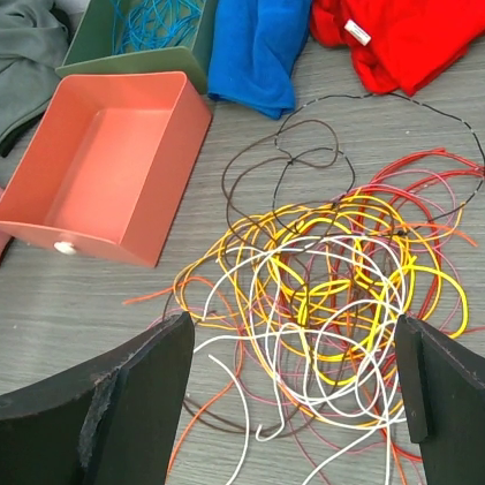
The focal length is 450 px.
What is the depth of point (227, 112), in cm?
50.2
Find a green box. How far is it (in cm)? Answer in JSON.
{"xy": [84, 62], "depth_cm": 50.8}
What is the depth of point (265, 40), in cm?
44.9
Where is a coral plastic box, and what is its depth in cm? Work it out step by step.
Position in the image: (101, 175)
Endpoints: (69, 253), (136, 75)
Size in pixels = √((136 − 69)² + (253 − 75)²) = 190 px
True size ≈ 20.8 cm
Distance from the camera = focal length × true size ÷ size in pixels = 450 × 20.8 ÷ 190 = 49.3 cm
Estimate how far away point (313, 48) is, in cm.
49.5
